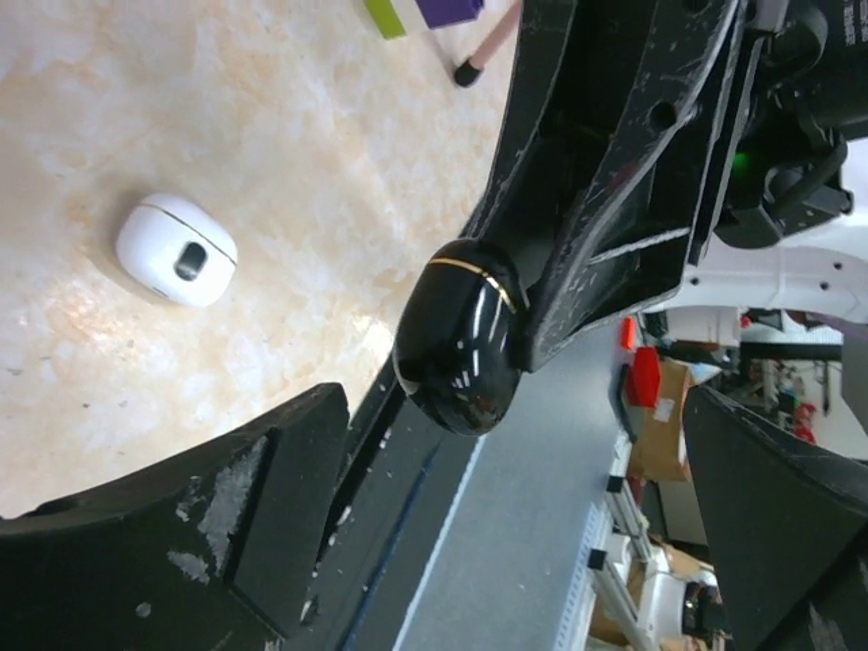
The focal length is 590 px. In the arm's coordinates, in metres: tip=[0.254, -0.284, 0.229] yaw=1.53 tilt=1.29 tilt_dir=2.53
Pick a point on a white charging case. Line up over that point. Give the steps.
White charging case: at (175, 244)
Where the gripper would land: (67, 386)
Gap right in the picture ≈ 0.029 m
Gap up in the picture ≈ 0.065 m
Picture right, in the arm's axes = (cos(yaw), sin(yaw)) = (cos(1.53), sin(1.53)) = (0.041, 0.999)
Picture up, in the arm's axes = (-sin(yaw), cos(yaw)) = (-0.999, 0.041)
Move = gap right · picture right + gap up · picture up = 0.029 · (0.041, 0.999) + 0.065 · (-0.999, 0.041) = (-0.064, 0.032) m
Target = tip + move = (0.254, -0.284) + (-0.064, 0.032) = (0.190, -0.252) m
Length of the move = √((-0.064)² + 0.032²) = 0.072 m
Lined up before the move (within 0.02 m)? 0.072 ≥ 0.02, so no
